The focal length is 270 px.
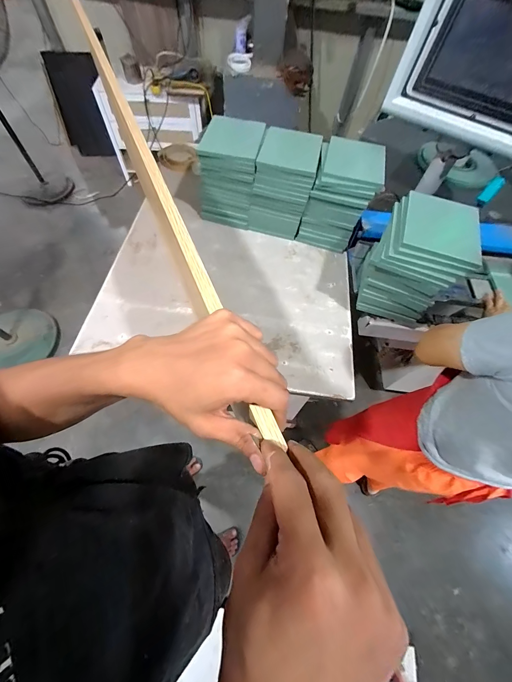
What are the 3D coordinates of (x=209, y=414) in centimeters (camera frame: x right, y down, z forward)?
(-3.7, 5.9, 21.5)

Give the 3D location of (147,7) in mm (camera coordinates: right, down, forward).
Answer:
(-665, -2046, 1661)

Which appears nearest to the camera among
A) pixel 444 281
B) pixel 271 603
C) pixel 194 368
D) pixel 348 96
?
pixel 271 603

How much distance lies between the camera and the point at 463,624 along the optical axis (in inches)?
41.35

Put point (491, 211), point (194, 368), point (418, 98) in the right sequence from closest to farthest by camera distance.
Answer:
point (194, 368) → point (418, 98) → point (491, 211)

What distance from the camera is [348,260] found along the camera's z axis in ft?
2.798

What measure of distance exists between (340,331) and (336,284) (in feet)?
0.526

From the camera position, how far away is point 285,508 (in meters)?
0.146

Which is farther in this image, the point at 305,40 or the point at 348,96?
the point at 348,96

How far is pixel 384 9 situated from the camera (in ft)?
5.164

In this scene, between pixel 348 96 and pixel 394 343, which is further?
pixel 348 96

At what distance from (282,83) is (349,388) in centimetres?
181.9

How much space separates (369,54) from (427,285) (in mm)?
2115

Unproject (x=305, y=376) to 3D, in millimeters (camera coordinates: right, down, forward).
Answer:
(120, 86, 663)

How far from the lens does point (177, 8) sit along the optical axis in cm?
157.6

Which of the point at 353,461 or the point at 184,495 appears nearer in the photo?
the point at 184,495

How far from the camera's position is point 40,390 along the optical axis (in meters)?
0.267

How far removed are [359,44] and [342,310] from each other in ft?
6.831

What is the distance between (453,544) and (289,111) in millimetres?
2505

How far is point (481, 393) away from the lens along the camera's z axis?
45.8 centimetres

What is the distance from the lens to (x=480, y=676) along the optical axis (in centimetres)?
99.5

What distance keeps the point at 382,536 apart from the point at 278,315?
1.242 m

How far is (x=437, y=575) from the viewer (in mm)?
1158
